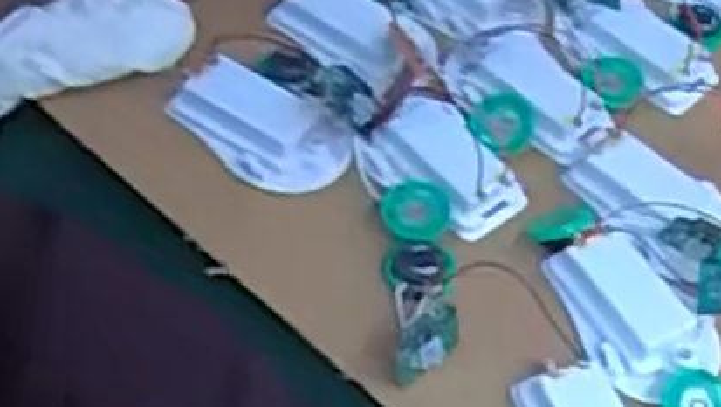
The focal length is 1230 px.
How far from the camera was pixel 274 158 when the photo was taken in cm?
51.4

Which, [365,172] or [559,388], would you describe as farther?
[365,172]

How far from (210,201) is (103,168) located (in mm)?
47

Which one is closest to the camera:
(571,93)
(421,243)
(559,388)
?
(559,388)

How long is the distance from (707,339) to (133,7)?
28.4cm

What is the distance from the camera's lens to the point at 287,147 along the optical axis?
51.2 centimetres

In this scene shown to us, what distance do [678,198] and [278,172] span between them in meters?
0.17

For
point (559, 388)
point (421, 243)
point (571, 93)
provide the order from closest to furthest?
point (559, 388), point (421, 243), point (571, 93)

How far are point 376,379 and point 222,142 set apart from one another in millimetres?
124

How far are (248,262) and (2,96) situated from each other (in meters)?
0.12

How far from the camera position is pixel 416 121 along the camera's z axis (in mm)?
533

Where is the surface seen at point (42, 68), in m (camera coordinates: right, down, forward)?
(-0.131, -0.056, 0.524)

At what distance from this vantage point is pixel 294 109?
0.52 meters

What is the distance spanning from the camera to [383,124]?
0.53 meters

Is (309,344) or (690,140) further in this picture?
(690,140)

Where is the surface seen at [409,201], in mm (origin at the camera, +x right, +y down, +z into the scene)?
(20, -1, 505)

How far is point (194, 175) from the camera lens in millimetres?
519

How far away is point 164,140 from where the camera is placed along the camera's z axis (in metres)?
0.53

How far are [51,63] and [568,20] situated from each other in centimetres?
23.1

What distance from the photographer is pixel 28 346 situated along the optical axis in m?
0.37

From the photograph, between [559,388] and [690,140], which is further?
[690,140]

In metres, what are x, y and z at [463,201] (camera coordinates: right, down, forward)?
(0.042, -0.001, 0.505)

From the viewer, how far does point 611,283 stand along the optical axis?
489 millimetres
